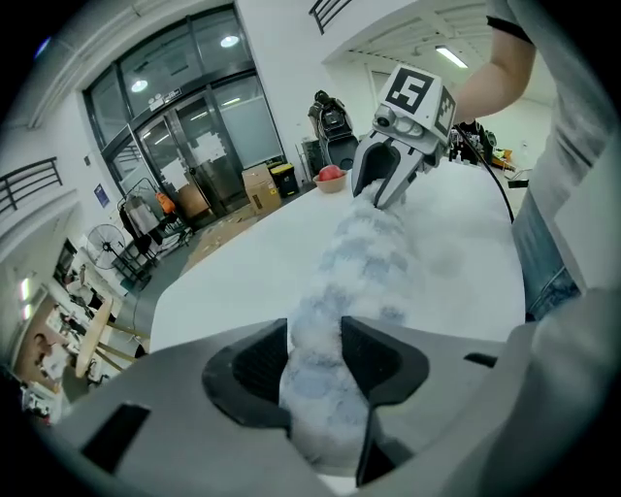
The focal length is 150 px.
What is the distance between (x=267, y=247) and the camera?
30.4 cm

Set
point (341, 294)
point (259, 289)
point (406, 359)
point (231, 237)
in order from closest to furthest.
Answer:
point (406, 359) → point (341, 294) → point (259, 289) → point (231, 237)

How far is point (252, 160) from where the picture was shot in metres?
2.78

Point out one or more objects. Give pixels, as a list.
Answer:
- towel [321, 380]

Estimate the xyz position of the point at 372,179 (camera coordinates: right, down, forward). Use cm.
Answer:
(10.0, -11.1, 22.3)

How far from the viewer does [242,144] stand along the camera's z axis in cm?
251.5

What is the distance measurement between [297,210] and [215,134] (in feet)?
10.90

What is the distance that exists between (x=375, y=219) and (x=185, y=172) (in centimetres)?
367.4

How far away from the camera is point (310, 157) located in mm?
2381

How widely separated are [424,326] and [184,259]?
3030 millimetres

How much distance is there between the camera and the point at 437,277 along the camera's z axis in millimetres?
167

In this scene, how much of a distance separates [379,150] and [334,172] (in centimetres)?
28.4

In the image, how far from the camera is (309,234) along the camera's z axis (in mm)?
299

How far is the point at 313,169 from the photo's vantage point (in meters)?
2.54

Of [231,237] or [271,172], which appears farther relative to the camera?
[271,172]

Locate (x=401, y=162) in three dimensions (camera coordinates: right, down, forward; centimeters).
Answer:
(11.6, -10.8, 16.0)

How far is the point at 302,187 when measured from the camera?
2973mm

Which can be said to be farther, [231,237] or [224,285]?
[231,237]
